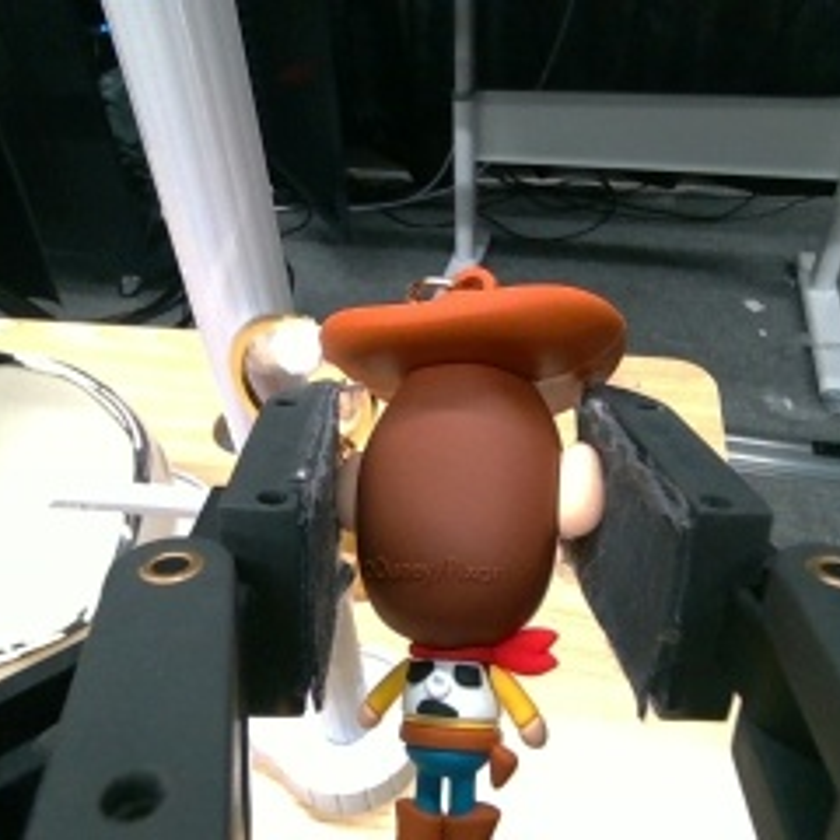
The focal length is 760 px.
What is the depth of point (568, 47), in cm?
170.4
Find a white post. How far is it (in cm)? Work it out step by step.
Pixel: (197, 194)
Opposite edges: (165, 225), (269, 195)
Size in pixels = √((269 - 165)² + (225 - 195)²) = 108 px
Physical size ≈ 1.9 cm
Distance from the camera = focal length · physical size / size in pixels = 760 · 1.9 / 108 = 13.4 cm
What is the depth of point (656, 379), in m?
0.428
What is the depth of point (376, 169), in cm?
205.4
